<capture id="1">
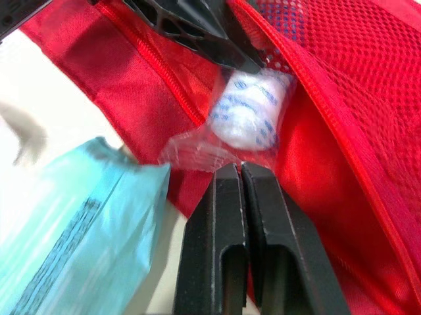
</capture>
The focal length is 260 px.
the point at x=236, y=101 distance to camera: 0.11 meters
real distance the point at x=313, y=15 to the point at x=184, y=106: 0.08 meters
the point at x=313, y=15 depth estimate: 0.13 meters
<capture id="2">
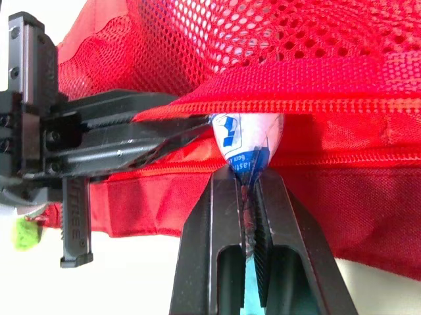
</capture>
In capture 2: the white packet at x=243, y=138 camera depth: 0.08 meters
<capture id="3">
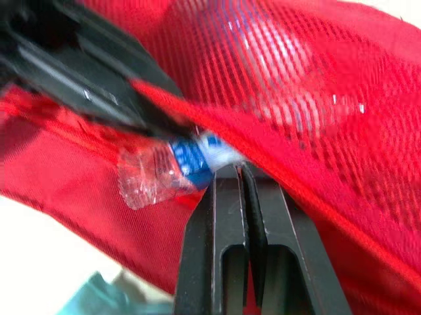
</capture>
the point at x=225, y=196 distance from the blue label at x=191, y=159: 0.03 meters
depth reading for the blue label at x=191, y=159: 0.10 meters
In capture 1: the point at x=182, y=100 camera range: 0.14 meters
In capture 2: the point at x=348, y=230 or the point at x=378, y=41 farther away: the point at x=348, y=230
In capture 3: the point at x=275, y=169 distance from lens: 0.08 meters
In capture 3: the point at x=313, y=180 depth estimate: 0.08 meters
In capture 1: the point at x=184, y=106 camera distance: 0.14 meters
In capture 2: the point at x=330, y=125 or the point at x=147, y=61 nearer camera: the point at x=330, y=125
